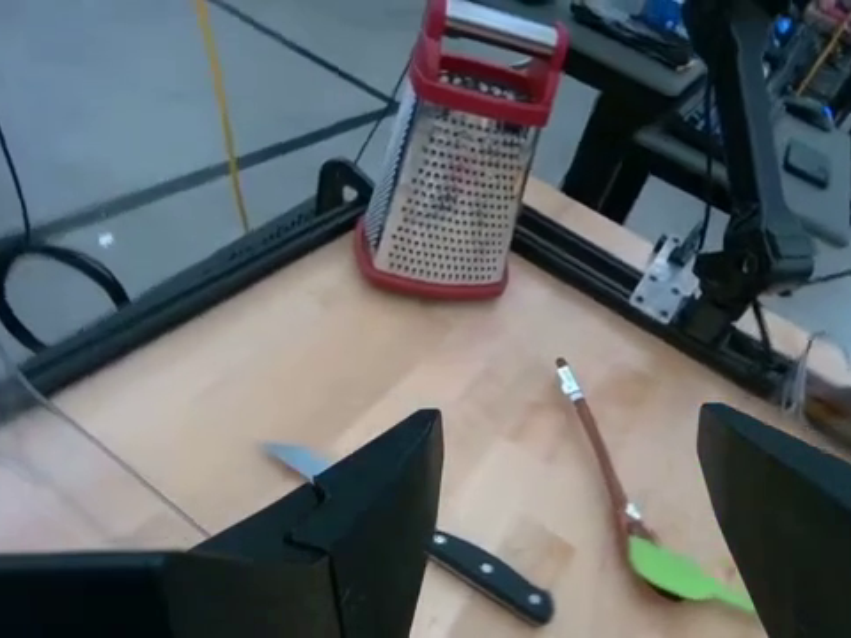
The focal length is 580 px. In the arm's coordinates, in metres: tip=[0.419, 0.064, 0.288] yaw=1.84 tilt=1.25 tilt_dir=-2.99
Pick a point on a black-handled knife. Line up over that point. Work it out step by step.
Black-handled knife: at (467, 560)
Going straight down, the gripper lands: below the image
Error right in the image: about 0.053 m
Error up in the image: about 0.115 m
Image right, in the arm's axes = (cos(yaw), sin(yaw)) = (cos(1.84), sin(1.84)) = (-0.266, 0.964)
Image up, in the arm's axes = (-sin(yaw), cos(yaw)) = (-0.964, -0.266)
Move = error right * image right + error up * image up = 0.053 * (-0.266, 0.964) + 0.115 * (-0.964, -0.266) = (-0.125, 0.021) m
New position = tip + move = (0.419, 0.064) + (-0.125, 0.021) = (0.294, 0.085) m
Distance to move = sqrt((-0.125)^2 + 0.021^2) = 0.127 m
Lined up already (within 0.02 m)? 0.127 >= 0.02, so no
